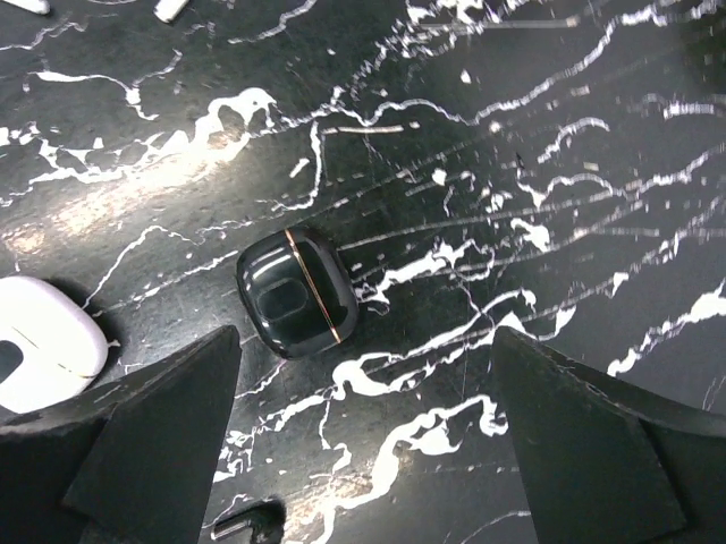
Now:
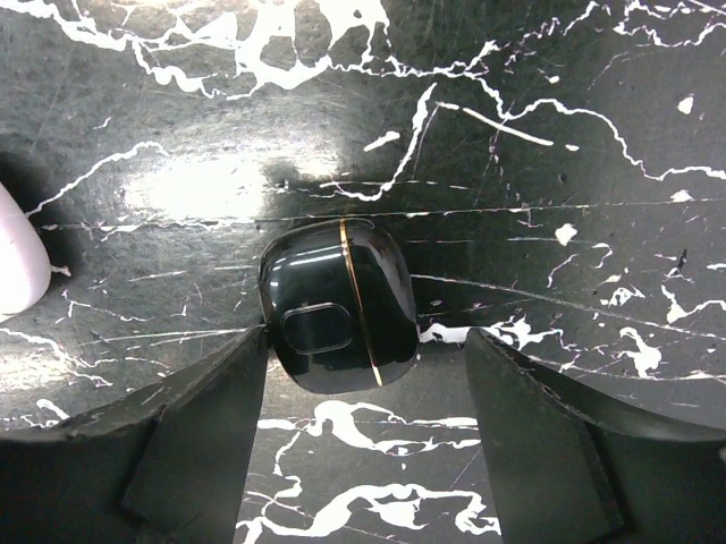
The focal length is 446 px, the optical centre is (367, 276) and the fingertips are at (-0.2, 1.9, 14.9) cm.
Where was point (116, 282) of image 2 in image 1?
[154, 337]
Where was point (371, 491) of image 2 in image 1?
[405, 430]
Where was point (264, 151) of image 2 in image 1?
[228, 202]
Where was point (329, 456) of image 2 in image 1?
[360, 413]
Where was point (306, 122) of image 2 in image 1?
[247, 174]
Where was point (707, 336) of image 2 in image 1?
[567, 205]
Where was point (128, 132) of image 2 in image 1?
[135, 225]
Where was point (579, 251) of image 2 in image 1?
[454, 184]
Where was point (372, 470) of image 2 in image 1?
[397, 411]
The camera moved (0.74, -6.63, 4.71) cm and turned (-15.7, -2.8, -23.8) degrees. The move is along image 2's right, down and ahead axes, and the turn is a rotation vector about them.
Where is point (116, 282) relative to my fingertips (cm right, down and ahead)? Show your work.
Same point in image 1: (154, 337)
Lens distortion: small
Without the rotation = (154, 337) rotated by (15.7, 2.8, 23.8) degrees = (193, 130)
Disparity in y = 130 - 282 = -152 px
Pixels from centre = 130 - 276 = -146 px
Depth = (focal length × move down - pixels from centre × move ahead) / disparity = (446 × (-6.63) - (-146) × 4.71) / (-152) = (-2956.98 - (-687.66)) / (-152) = -2269.32 / (-152) = 14.9 cm
Right of the camera = (x - centre x) × depth / focal length = (116 - 367) × 14.9 / 446 = -8.4 cm
Down from the camera = (y - centre y) × depth / focal length = (282 - 276) × 14.9 / 446 = 0.2 cm
From the fingertips = (right, down, depth) - fingertips = (-8.4, 0.2, 14.9) - (-0.2, 1.9, 14.9) = (-8.2, -1.7, 0.0) cm
Between the fingers? no
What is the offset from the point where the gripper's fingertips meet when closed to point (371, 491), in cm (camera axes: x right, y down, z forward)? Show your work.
Same point in image 1: (405, 430)
Lens distortion: small
Without the rotation = (405, 430) rotated by (15.7, 2.8, 23.8) degrees = (386, 312)
Disparity in y = 312 - 491 = -179 px
Pixels from centre = 312 - 276 = 36 px
Depth = (focal length × move down - pixels from centre × move ahead) / disparity = (446 × (-6.63) - 36 × 4.71) / (-179) = (-2956.98 - 169.56) / (-179) = -3126.54 / (-179) = 17.5 cm
Right of the camera = (x - centre x) × depth / focal length = (371 - 367) × 17.5 / 446 = 0.2 cm
Down from the camera = (y - centre y) × depth / focal length = (491 - 276) × 17.5 / 446 = 8.4 cm
From the fingertips = (right, down, depth) - fingertips = (0.2, 8.4, 17.5) - (-0.2, 1.9, 14.9) = (0.4, 6.5, 2.6) cm
Between the fingers? no
